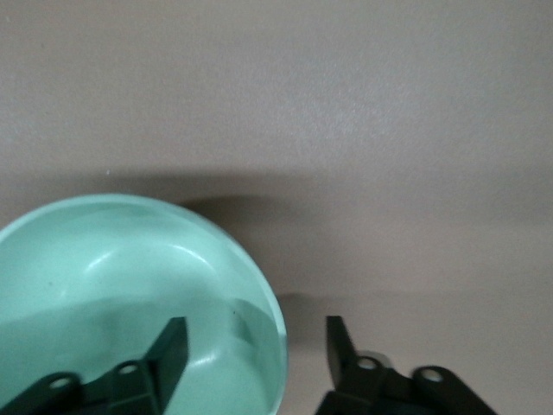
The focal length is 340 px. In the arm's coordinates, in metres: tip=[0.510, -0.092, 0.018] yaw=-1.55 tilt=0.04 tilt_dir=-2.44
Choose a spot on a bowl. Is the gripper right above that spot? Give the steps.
Bowl: at (104, 277)
Going straight down, the gripper lands at: (257, 324)
Offset right in the picture: about -0.080 m
Offset up in the picture: about 0.023 m
Picture right, in the arm's axes = (cos(yaw), sin(yaw)) = (cos(-1.55), sin(-1.55)) = (0.021, -1.000)
Picture up, in the arm's axes = (-sin(yaw), cos(yaw)) = (1.000, 0.021)
Move = offset right * picture right + offset up * picture up = -0.080 * (0.021, -1.000) + 0.023 * (1.000, 0.021) = (0.021, 0.080) m
Goal = tip + move = (0.510, -0.092) + (0.021, 0.080) = (0.531, -0.012) m
Length of the move = sqrt(0.021^2 + 0.080^2) = 0.083 m
Lined up (within 0.02 m)? 0.083 >= 0.02, so no
